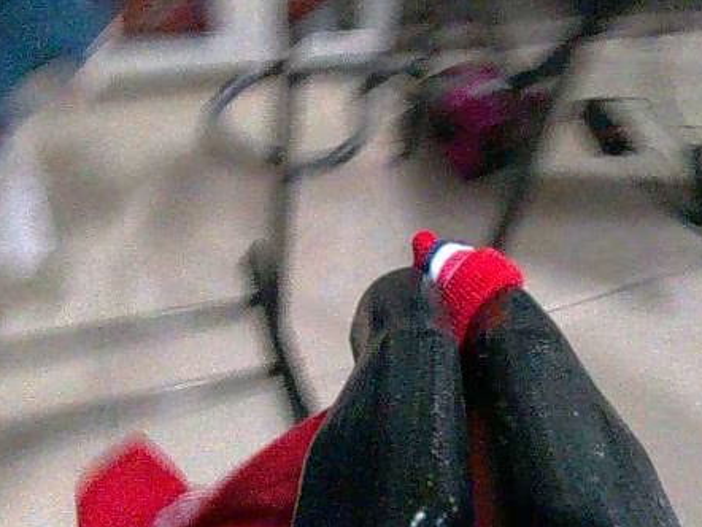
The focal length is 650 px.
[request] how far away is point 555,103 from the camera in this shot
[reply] Approximately 674 millimeters
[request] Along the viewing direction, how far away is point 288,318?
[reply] Approximately 1041 millimeters
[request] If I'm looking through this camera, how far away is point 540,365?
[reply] Approximately 69 millimeters
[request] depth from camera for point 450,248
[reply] Approximately 91 millimeters
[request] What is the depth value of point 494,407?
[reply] Approximately 68 millimeters
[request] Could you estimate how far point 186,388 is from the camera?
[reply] Approximately 939 millimeters
